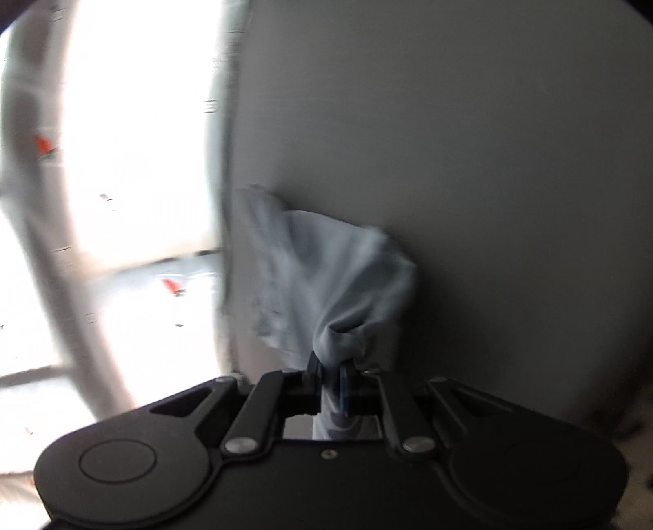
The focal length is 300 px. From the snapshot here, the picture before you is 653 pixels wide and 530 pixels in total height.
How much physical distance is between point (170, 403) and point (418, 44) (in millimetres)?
277

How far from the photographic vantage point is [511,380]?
0.619 ft

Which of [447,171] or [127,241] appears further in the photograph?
[127,241]

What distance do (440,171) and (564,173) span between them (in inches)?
3.77

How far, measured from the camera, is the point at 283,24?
0.335 meters

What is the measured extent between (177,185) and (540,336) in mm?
721

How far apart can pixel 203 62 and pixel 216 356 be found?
2.814 ft

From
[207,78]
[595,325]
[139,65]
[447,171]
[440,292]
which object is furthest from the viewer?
[207,78]

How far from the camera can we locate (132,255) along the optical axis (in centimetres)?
61.9

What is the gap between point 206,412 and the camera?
67 millimetres

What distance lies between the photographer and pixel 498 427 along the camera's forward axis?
0.057 meters

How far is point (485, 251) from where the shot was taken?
19.3 centimetres

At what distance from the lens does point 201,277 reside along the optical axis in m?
0.772

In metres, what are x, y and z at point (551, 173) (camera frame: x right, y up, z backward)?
(0.129, 0.065, -0.139)

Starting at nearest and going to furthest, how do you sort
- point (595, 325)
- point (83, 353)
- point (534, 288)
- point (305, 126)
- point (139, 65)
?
point (595, 325), point (534, 288), point (305, 126), point (139, 65), point (83, 353)

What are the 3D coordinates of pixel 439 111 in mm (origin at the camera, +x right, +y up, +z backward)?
(78, 128, -193)

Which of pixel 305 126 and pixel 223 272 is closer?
pixel 305 126

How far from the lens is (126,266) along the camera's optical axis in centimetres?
61.9

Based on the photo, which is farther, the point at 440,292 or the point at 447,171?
the point at 440,292

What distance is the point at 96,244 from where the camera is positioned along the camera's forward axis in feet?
1.781

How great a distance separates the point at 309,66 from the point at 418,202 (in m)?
0.240

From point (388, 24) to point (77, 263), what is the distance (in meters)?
0.753

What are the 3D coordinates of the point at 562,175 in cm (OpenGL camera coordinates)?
(13.4, 6.3, -13.4)
